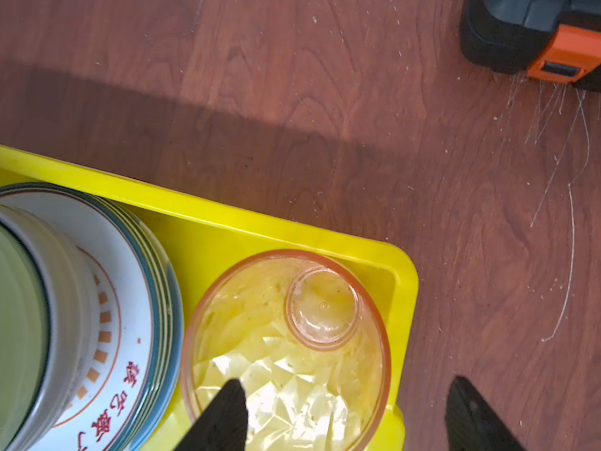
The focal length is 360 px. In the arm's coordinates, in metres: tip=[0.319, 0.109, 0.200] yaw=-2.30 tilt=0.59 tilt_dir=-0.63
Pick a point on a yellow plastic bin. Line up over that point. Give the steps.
Yellow plastic bin: at (242, 212)
Going straight down, the gripper lands at: (349, 346)
Error right in the image ~ -0.060 m
Error up in the image ~ 0.052 m
Image right, in the arm's axes = (cos(yaw), sin(yaw)) = (cos(-2.30), sin(-2.30)) = (-0.666, -0.746)
Image up, in the arm's axes = (-sin(yaw), cos(yaw)) = (0.746, -0.666)
Move = error right * image right + error up * image up = -0.060 * (-0.666, -0.746) + 0.052 * (0.746, -0.666) = (0.079, 0.010) m
Target = tip + move = (0.319, 0.109) + (0.079, 0.010) = (0.398, 0.119) m
Distance to move = sqrt(0.079**2 + 0.010**2) = 0.080 m
Lined up already (within 0.02 m)? 0.080 >= 0.02, so no
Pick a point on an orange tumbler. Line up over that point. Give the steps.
Orange tumbler: at (292, 368)
Going straight down, the gripper lands at: (349, 346)
Error right in the image ~ -0.022 m
Error up in the image ~ -0.008 m
Image right, in the arm's axes = (cos(yaw), sin(yaw)) = (cos(-2.30), sin(-2.30)) = (-0.666, -0.746)
Image up, in the arm's axes = (-sin(yaw), cos(yaw)) = (0.746, -0.666)
Move = error right * image right + error up * image up = -0.022 * (-0.666, -0.746) + (-0.008) * (0.746, -0.666) = (0.009, 0.022) m
Target = tip + move = (0.319, 0.109) + (0.009, 0.022) = (0.328, 0.131) m
Distance to move = sqrt(0.009**2 + 0.022**2) = 0.024 m
Lined up already (within 0.02 m)? 0.024 >= 0.02, so no
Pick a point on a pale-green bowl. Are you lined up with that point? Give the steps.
Pale-green bowl: at (2, 296)
Going straight down, the gripper lands at: (349, 346)
Error right in the image ~ -0.165 m
Error up in the image ~ 0.014 m
Image right, in the arm's axes = (cos(yaw), sin(yaw)) = (cos(-2.30), sin(-2.30)) = (-0.666, -0.746)
Image up, in the arm's axes = (-sin(yaw), cos(yaw)) = (0.746, -0.666)
Move = error right * image right + error up * image up = -0.165 * (-0.666, -0.746) + 0.014 * (0.746, -0.666) = (0.120, 0.114) m
Target = tip + move = (0.319, 0.109) + (0.120, 0.114) = (0.439, 0.223) m
Distance to move = sqrt(0.120**2 + 0.114**2) = 0.166 m
Lined up (within 0.02 m)? 0.166 >= 0.02, so no
